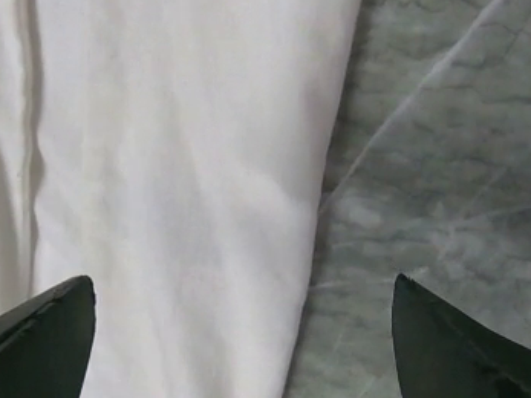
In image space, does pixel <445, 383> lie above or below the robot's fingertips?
below
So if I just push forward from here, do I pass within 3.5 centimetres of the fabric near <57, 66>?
no
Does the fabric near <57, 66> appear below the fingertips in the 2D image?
no
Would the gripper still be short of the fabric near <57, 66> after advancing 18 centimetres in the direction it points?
no
